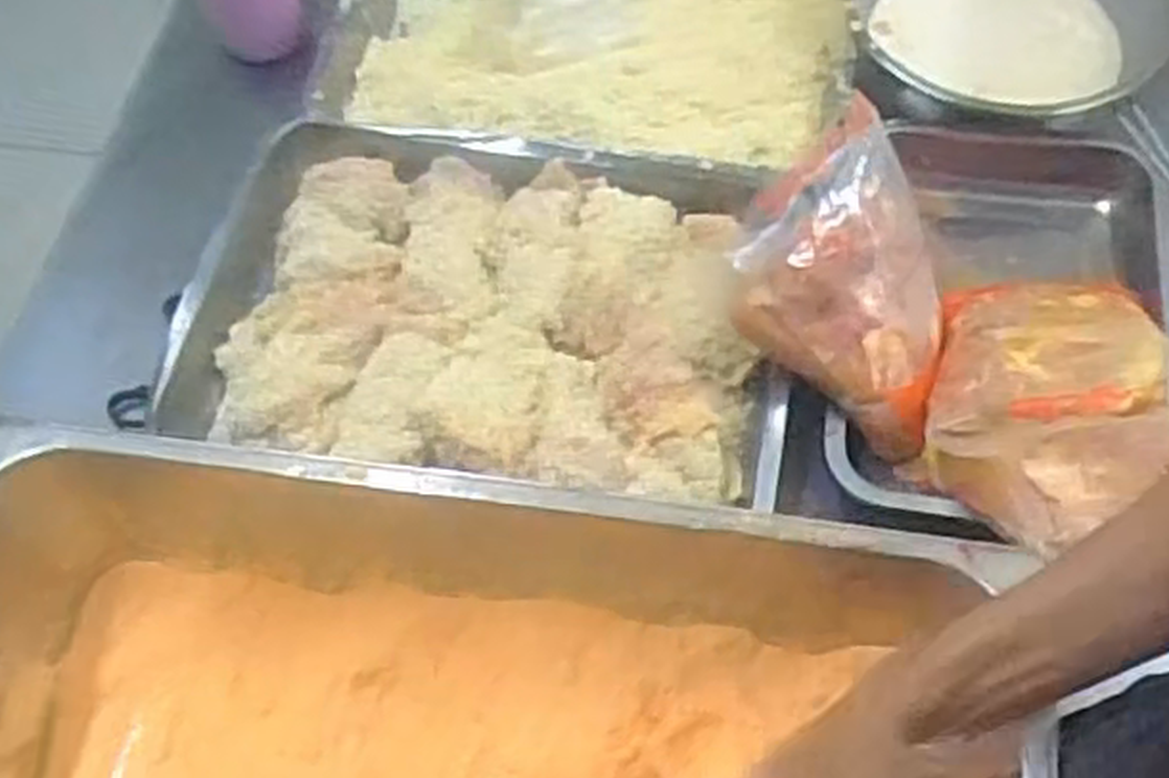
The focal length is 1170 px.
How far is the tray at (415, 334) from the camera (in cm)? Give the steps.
Opposite edges: (174, 317), (755, 389)
Real size ≈ 38.2 cm
Size in the image = sqrt((755 - 174)^2 + (389 - 317)^2) = 585 px
Depth = focal length * real size / size in the image = 1170 * 38.2 / 585 = 76.4 cm
